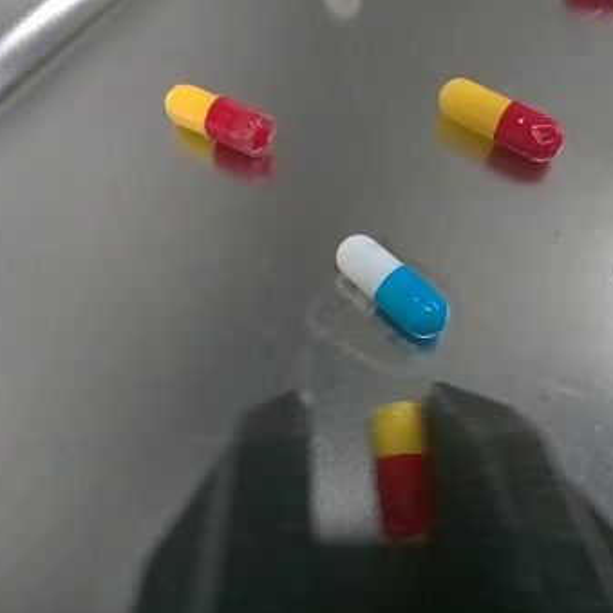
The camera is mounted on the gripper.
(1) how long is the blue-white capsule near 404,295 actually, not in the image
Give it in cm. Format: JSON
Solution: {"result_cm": 2.1}
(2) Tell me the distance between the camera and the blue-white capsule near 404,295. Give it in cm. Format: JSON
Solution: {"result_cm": 10.8}
